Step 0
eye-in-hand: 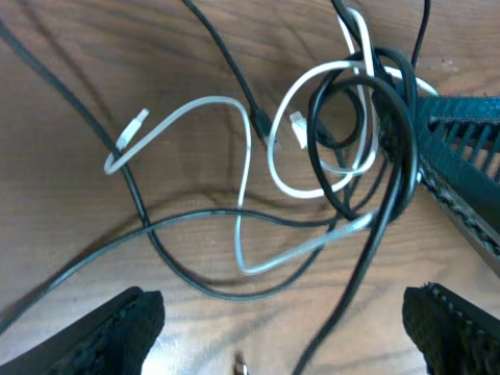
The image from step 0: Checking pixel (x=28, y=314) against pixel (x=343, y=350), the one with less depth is pixel (x=28, y=314).
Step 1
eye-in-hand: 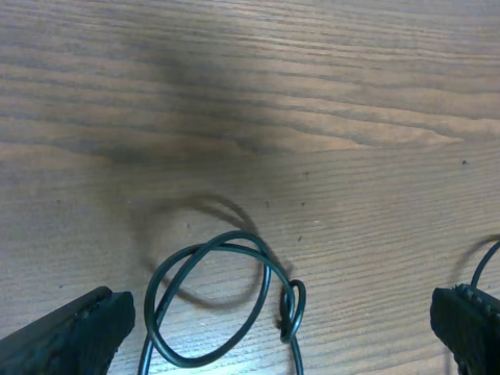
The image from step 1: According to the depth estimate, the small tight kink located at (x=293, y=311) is 222 mm from the camera.
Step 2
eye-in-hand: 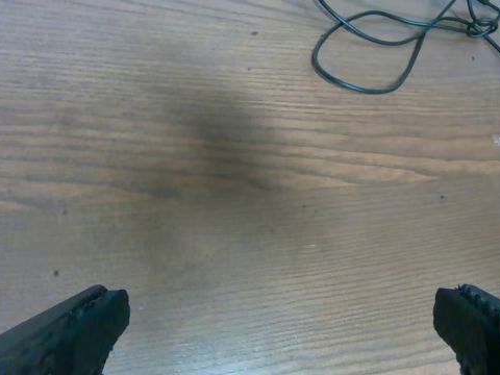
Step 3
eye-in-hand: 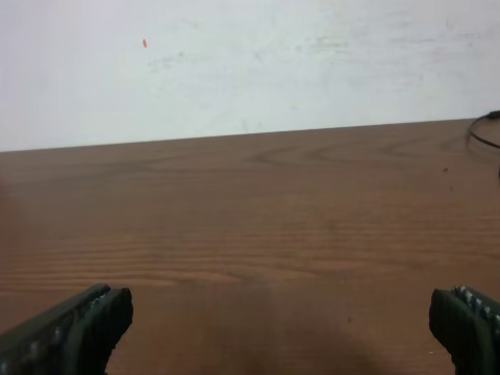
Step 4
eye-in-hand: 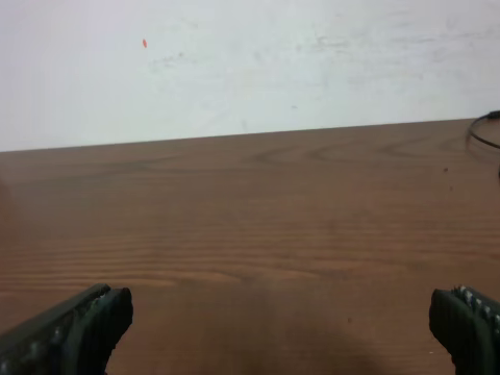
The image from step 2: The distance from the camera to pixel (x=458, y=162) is 354 mm.
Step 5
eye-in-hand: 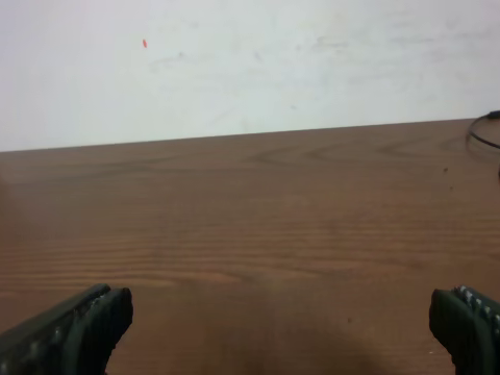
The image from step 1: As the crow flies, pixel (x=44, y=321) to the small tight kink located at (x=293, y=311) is 174 mm.
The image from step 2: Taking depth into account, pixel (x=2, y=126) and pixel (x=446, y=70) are 464 mm apart.
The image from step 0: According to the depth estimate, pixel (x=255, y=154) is 264 mm from the camera.
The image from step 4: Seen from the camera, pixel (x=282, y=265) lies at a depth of 329 mm.
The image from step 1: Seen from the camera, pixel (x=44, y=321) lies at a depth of 73 mm.
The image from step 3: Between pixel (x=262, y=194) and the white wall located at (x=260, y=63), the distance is 236 mm.
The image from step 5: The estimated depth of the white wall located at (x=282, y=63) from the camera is 547 mm.
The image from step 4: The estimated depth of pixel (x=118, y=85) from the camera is 583 mm.
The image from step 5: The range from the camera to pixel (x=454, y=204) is 371 mm.
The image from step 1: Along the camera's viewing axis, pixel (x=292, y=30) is 266 mm out.
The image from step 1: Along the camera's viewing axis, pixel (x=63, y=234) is 202 mm out.
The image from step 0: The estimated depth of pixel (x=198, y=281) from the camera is 234 mm.
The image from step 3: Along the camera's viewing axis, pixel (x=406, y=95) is 561 mm out.
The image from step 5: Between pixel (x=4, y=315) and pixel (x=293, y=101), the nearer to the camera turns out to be pixel (x=4, y=315).
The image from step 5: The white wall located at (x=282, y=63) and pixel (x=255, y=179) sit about 209 mm from each other.
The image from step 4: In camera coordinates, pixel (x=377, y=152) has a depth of 498 mm.
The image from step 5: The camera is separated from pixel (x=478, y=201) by 370 mm.
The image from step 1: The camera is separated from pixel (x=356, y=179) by 254 mm.
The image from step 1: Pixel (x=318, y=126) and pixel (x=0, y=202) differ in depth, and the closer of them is pixel (x=0, y=202).
